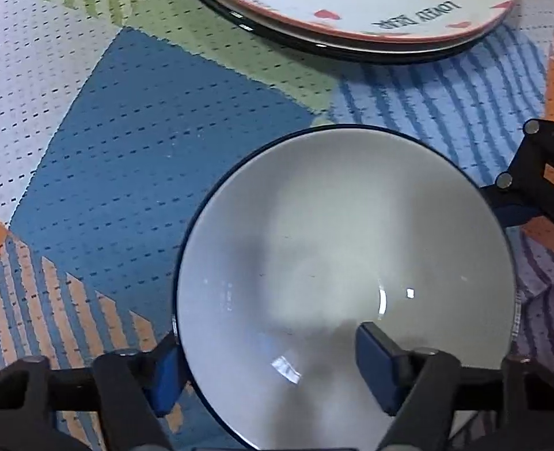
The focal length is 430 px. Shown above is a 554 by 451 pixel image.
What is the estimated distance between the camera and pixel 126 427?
6.8 centimetres

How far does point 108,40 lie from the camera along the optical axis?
20.6cm

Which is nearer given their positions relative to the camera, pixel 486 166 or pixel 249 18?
pixel 249 18

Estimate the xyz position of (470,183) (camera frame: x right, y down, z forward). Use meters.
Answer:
(0.069, -0.015, 0.142)

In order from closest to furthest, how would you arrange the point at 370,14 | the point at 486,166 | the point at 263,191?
the point at 263,191, the point at 370,14, the point at 486,166

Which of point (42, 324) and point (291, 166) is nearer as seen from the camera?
point (291, 166)

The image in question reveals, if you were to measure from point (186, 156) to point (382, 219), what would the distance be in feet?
0.315

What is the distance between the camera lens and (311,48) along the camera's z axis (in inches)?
6.63

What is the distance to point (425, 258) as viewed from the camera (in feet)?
0.513

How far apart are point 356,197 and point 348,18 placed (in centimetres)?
9.0

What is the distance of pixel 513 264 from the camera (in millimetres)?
140

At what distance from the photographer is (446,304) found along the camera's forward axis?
15.3 centimetres

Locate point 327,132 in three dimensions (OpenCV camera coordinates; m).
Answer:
(0.017, -0.031, 0.142)

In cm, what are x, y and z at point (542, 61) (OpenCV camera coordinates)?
(16.9, -10.4, 22.2)

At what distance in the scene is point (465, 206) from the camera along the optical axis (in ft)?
0.476

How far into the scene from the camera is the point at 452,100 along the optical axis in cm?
21.1

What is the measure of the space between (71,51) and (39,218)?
0.309 ft

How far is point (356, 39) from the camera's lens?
0.163 metres

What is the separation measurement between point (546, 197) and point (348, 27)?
11.0 centimetres

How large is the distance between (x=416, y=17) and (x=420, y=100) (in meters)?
0.045

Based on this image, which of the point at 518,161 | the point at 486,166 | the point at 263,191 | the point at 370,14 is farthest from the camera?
the point at 486,166

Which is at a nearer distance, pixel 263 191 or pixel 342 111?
pixel 263 191
